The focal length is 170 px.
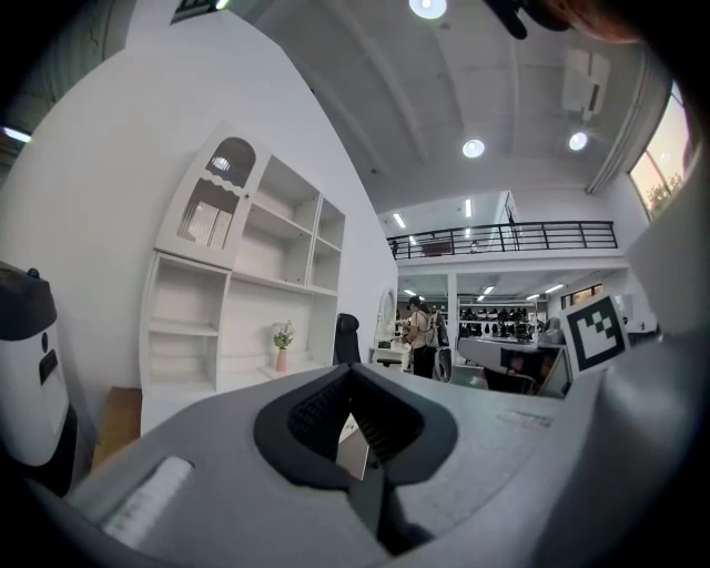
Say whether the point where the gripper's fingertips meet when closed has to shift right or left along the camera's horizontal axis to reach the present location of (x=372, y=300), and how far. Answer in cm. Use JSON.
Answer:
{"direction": "right", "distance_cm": 22.5}

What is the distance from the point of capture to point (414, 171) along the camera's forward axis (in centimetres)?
360.7

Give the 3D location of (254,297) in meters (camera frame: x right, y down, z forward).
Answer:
(-0.514, 0.087, 0.811)

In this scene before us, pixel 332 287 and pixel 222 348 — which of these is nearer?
pixel 222 348

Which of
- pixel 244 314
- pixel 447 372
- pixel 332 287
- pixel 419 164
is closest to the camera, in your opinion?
pixel 244 314

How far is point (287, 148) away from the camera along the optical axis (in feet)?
3.180

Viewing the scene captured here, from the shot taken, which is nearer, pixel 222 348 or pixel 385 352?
pixel 222 348

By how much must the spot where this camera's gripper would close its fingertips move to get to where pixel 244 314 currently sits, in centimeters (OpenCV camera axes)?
(-55.4, 11.5, 65.2)

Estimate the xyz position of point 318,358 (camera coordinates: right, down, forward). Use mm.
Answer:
(-218, 515, 1042)

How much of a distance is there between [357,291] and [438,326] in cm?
102.5

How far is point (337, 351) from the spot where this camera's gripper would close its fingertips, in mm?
1219

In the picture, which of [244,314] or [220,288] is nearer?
[220,288]

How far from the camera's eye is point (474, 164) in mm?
2854

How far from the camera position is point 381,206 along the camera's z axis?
15.413 feet

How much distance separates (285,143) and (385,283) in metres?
1.883

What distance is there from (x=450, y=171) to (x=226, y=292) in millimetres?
4738

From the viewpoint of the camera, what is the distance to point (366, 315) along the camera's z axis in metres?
1.788

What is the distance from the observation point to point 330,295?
1093mm

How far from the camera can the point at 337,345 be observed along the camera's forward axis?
4.076ft

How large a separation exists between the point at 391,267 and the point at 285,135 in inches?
79.24

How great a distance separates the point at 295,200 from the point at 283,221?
0.303m

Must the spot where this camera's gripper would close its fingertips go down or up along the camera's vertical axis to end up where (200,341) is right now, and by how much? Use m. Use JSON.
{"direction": "down", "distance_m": 0.224}

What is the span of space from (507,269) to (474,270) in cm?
72.7

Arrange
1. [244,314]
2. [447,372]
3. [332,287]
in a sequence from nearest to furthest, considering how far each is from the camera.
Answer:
[244,314]
[332,287]
[447,372]

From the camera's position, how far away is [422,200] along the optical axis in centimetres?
408.2

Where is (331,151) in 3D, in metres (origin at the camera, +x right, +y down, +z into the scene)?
(-0.202, -1.282, 1.396)

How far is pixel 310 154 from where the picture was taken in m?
1.153
